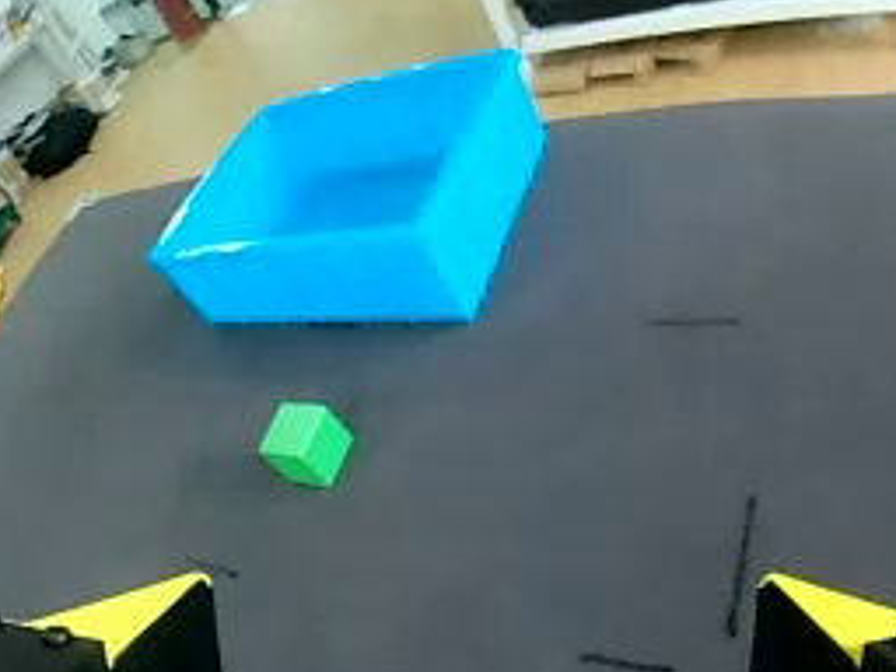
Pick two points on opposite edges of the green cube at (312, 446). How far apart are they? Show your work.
Actual size ≈ 4.3 cm
Edge pixels: (271, 423), (344, 464)
Apparent size = √((344 - 271)² + (464 - 423)²) = 84 px
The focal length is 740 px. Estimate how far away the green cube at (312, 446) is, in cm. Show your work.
Depth = focal length × actual size / apparent size = 740 × 4.3 / 84 = 37.9 cm
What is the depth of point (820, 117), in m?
0.408
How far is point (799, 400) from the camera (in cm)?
29.6
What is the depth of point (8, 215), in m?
3.176
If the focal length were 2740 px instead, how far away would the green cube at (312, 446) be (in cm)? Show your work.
Depth = focal length × actual size / apparent size = 2740 × 4.3 / 84 = 140.3 cm
